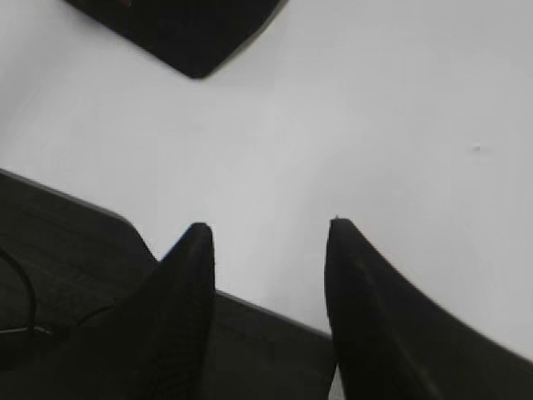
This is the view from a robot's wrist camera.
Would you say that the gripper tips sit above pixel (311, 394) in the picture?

yep

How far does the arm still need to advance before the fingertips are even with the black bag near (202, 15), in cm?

27.8 centimetres

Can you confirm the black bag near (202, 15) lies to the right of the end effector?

nope

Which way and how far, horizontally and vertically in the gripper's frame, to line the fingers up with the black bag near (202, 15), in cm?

5.0 centimetres to the left; 3.2 centimetres up

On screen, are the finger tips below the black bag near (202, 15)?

yep

